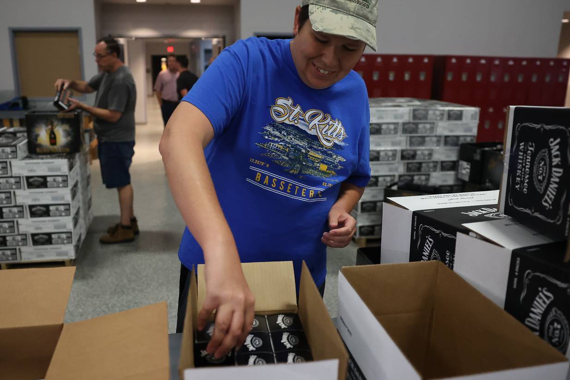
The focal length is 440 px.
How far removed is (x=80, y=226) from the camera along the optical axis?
12.3 feet

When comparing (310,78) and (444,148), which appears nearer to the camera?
(310,78)

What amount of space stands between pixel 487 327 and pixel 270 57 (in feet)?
2.73

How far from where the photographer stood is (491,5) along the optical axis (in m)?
7.52

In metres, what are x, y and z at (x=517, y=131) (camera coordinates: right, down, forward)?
(0.46, -0.12, 0.87)

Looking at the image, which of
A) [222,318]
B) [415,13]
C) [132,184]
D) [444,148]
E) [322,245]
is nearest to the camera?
[222,318]

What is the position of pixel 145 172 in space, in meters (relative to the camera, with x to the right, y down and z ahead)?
(-2.11, -0.27, 6.65)

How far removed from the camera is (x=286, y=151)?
1.20 metres

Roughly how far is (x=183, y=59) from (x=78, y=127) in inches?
183

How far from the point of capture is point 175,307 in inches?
118

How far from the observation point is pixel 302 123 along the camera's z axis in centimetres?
120

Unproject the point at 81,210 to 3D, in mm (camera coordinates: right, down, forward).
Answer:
(-1754, 174, 3795)

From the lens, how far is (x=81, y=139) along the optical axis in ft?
11.2

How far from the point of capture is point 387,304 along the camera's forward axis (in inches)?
36.8

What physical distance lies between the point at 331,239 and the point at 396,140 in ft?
9.27

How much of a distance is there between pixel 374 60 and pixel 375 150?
2.97 metres

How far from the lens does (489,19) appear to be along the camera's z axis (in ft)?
24.8

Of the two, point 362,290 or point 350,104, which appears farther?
point 350,104

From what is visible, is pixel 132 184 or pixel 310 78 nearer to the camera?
pixel 310 78

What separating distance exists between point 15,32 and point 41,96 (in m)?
1.03

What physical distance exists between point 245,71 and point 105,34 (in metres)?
7.82

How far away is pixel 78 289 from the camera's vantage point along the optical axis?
315cm

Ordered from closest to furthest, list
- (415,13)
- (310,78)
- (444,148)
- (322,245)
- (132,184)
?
(310,78) → (322,245) → (444,148) → (132,184) → (415,13)
